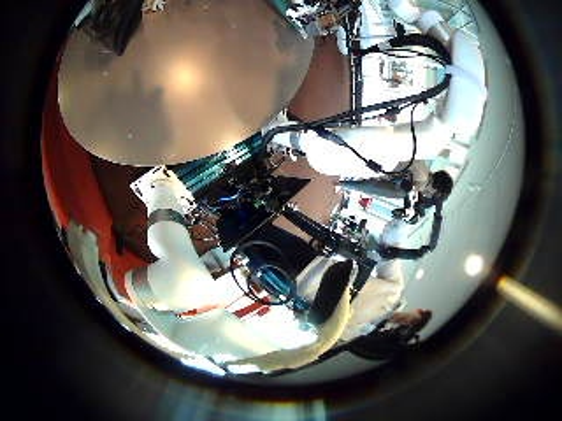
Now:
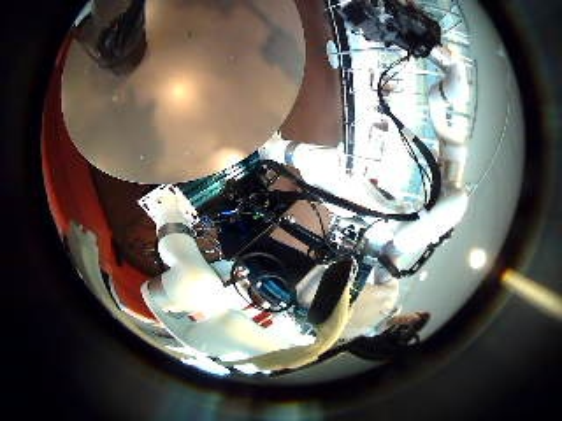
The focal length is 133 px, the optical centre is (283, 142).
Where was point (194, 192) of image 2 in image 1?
[190, 175]
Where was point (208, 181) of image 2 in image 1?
[206, 164]
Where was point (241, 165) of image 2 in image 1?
[242, 148]
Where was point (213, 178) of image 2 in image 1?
[212, 160]
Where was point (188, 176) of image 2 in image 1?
[186, 158]
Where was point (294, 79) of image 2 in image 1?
[302, 56]
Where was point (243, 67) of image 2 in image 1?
[245, 38]
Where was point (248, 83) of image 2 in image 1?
[251, 55]
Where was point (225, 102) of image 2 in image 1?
[224, 75]
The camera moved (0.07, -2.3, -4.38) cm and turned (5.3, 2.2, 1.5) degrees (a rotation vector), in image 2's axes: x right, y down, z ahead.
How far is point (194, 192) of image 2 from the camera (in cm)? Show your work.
In image 1: (190, 175)
Lens distortion: too large to triangulate
Depth ≈ 36.6 cm
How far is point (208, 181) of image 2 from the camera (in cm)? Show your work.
In image 1: (206, 164)
Lens distortion: too large to triangulate
Depth ≈ 40.0 cm
